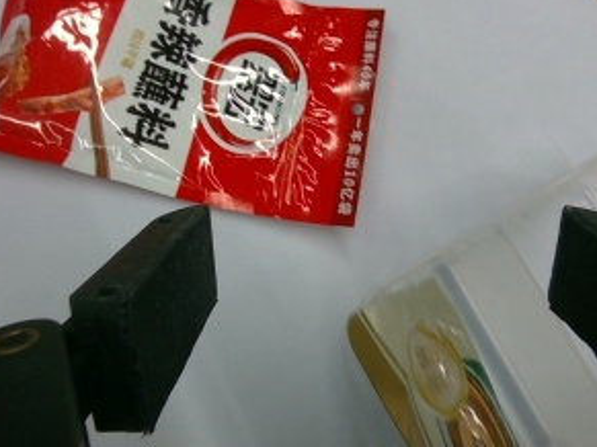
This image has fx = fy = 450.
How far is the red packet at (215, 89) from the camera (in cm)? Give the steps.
Actual size ≈ 21.0 cm
Edge pixels: (0, 38), (367, 125)
Size in the image = sqrt((367 - 0)^2 + (125 - 38)^2) = 377 px
Depth = focal length * actual size / size in the image = 450 * 21.0 / 377 = 25.1 cm
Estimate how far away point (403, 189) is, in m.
0.286
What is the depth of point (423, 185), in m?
0.291
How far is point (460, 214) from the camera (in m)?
0.291
